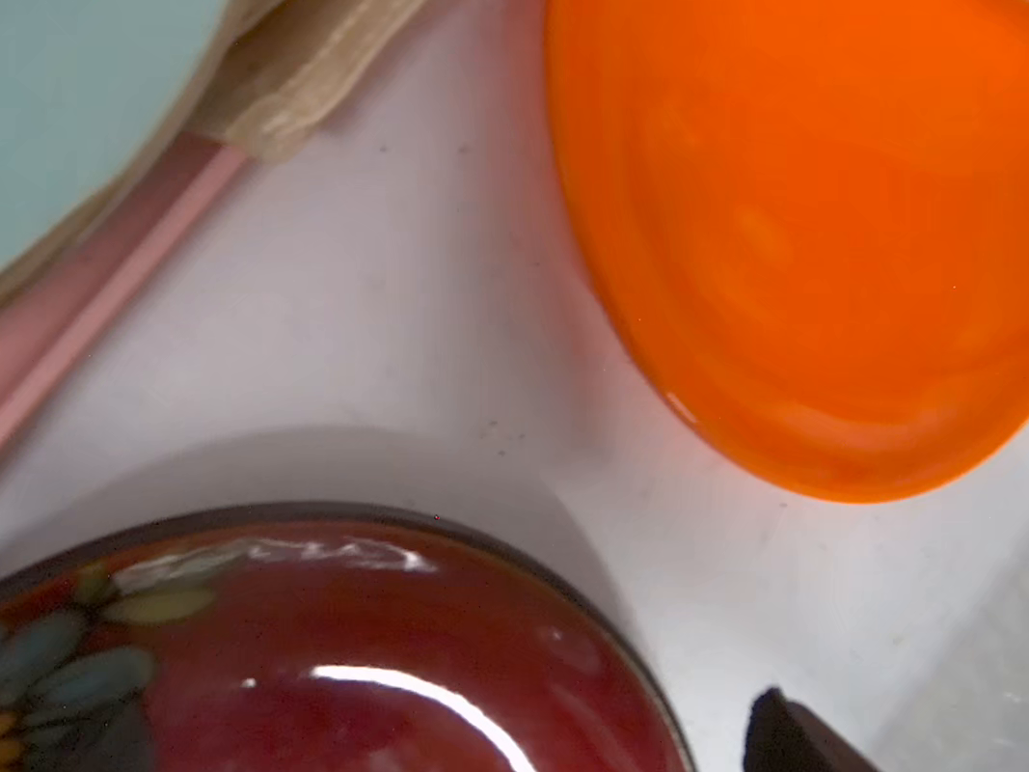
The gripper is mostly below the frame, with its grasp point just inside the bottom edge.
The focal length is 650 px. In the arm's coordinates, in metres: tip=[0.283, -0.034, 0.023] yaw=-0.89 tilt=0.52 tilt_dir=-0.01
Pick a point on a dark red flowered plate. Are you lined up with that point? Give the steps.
Dark red flowered plate: at (373, 753)
Spot straight below the gripper: (416, 687)
Offset right in the image ≈ -0.007 m
Offset up in the image ≈ -0.010 m
Image right, in the arm's axes = (cos(yaw), sin(yaw)) = (cos(-0.89), sin(-0.89)) = (0.629, -0.777)
Image up, in the arm's axes = (-sin(yaw), cos(yaw)) = (0.777, 0.629)
Move = offset right · image right + offset up · image up = -0.007 · (0.629, -0.777) + (-0.010) · (0.777, 0.629) = (-0.012, -0.001) m
New position = tip + move = (0.283, -0.034) + (-0.012, -0.001) = (0.271, -0.035) m
Distance to move = √((-0.012)² + (-0.001)²) = 0.012 m
Lined up (within 0.02 m)? 0.012 < 0.02, so yes
